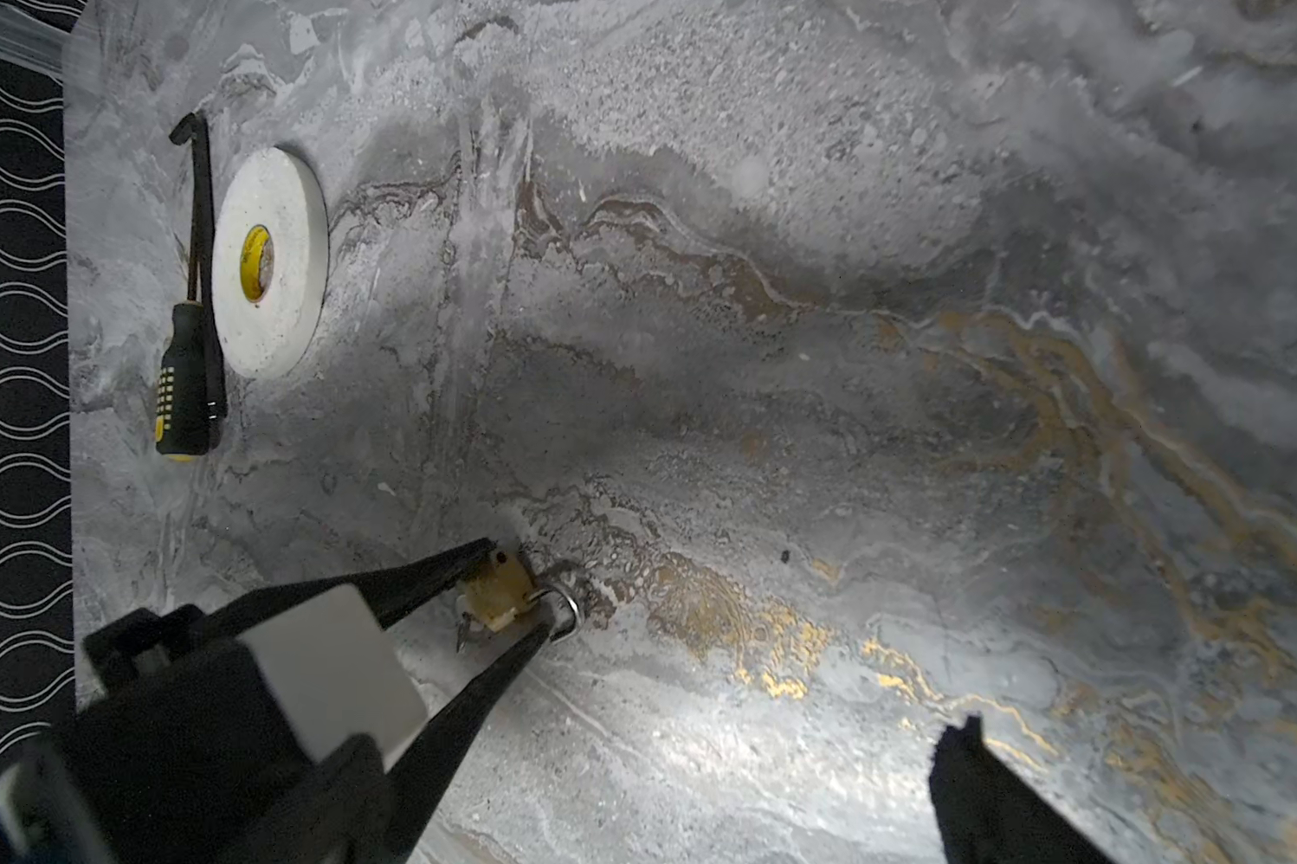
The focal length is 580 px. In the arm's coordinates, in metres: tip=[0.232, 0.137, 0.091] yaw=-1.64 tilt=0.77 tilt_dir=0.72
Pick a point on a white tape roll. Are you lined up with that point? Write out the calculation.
White tape roll: pixel (269, 231)
Spot straight below the gripper: (818, 642)
Gap right in the picture: about -0.298 m
Gap up in the picture: about 0.166 m
Picture right, in the arm's axes = (cos(yaw), sin(yaw)) = (cos(-1.64), sin(-1.64)) = (-0.069, -0.998)
Picture up, in the arm's axes = (-sin(yaw), cos(yaw)) = (0.998, -0.069)
Move = gap right * picture right + gap up * picture up = -0.298 * (-0.069, -0.998) + 0.166 * (0.998, -0.069) = (0.186, 0.286) m
Goal = tip + move = (0.232, 0.137) + (0.186, 0.286) = (0.418, 0.423) m
Length of the move = sqrt(0.186^2 + 0.286^2) = 0.341 m
Lined up (within 0.02 m)? 0.341 >= 0.02, so no
